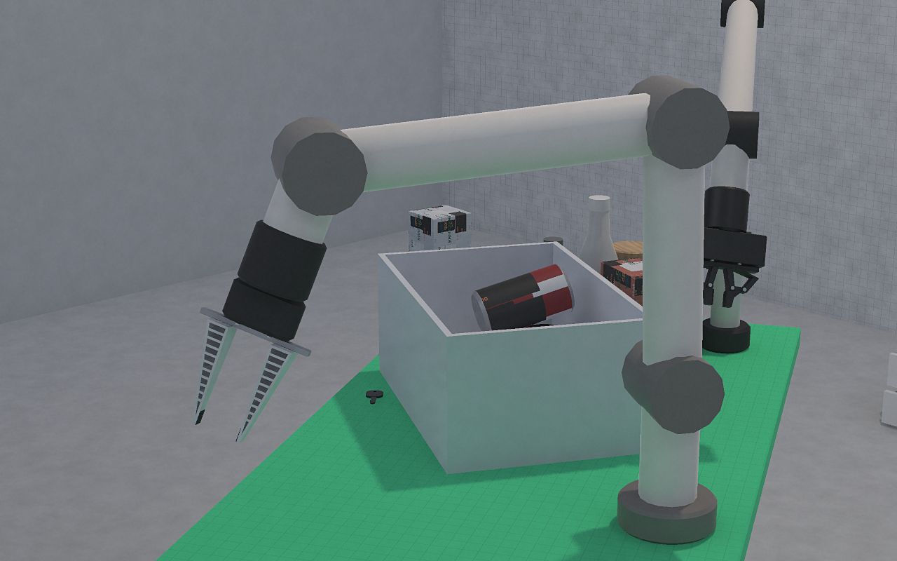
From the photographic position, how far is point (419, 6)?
5.42 m

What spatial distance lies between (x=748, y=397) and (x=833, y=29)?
2.58 metres

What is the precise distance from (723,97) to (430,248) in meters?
0.50

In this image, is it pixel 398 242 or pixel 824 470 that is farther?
pixel 398 242

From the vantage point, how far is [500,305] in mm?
1943

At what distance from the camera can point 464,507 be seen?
1.69 meters

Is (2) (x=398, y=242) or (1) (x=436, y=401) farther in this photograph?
(2) (x=398, y=242)

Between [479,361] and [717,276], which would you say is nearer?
[479,361]

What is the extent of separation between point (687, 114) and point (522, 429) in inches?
19.01

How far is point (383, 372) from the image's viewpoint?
82.99 inches

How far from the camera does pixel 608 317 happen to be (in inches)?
76.53

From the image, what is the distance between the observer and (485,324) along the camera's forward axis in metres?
1.95

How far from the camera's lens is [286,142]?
1.46m

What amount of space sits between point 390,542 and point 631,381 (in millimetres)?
307

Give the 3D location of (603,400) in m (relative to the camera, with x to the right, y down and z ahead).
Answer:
(0.184, 0.143, 1.810)

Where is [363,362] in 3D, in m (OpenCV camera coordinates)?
(-0.234, 0.224, 4.166)

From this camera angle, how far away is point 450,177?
4.863 feet
